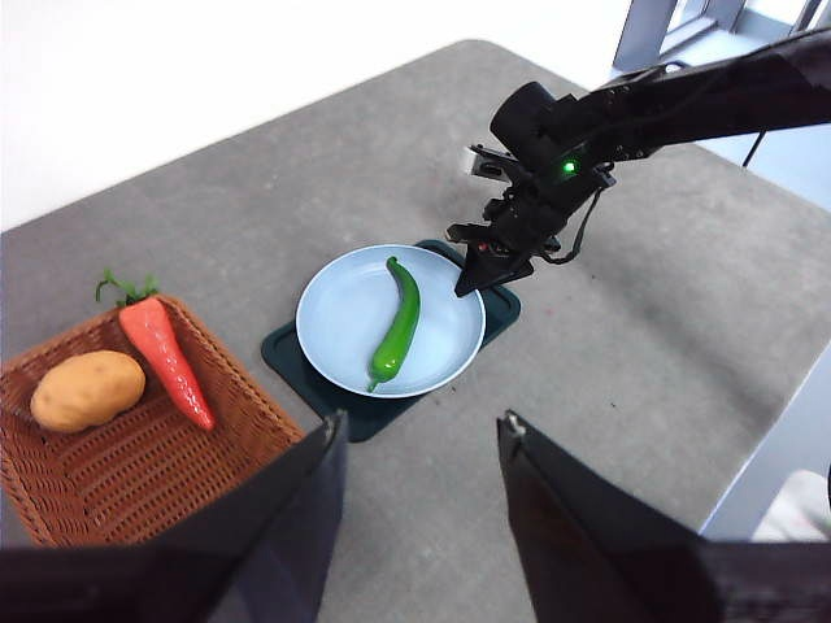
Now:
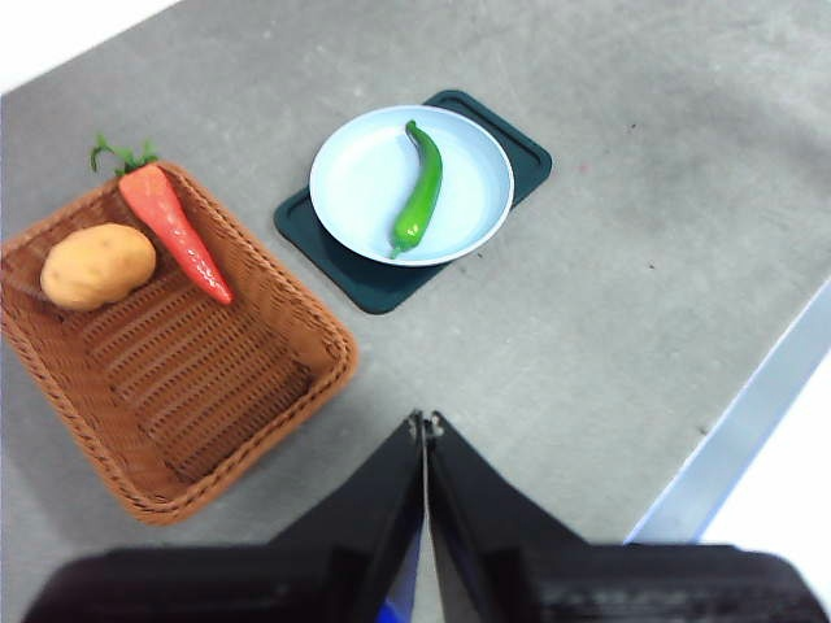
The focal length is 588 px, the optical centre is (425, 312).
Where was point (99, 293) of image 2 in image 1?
[86, 417]
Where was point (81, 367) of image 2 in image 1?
[58, 490]
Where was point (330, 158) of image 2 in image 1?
[316, 293]
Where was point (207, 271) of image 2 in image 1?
[192, 398]
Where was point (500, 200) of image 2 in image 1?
[473, 337]
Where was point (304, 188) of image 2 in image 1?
[291, 322]
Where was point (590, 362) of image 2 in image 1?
hidden
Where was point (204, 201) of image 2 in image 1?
[198, 332]
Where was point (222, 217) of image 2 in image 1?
[213, 347]
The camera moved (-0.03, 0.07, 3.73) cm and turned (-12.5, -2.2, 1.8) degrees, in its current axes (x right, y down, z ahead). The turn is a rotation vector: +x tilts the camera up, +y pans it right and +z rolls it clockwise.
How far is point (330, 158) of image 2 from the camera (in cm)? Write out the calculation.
Same point in image 1: (316, 293)
Lens distortion: small
With the camera's turn undone = (316, 293) rotated by (12.5, 2.2, -1.8) degrees = (334, 165)
Disparity in y = 165 - 158 = 7 px, too small to triangulate
Estimated depth ~ 61.5 cm
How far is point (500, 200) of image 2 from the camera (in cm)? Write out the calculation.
Same point in image 1: (473, 337)
Lens distortion: small
With the camera's turn undone = (473, 337) rotated by (12.5, 2.2, -1.8) degrees = (496, 206)
Disparity in y = 206 - 200 = 6 px, too small to triangulate
Estimated depth ~ 59.5 cm
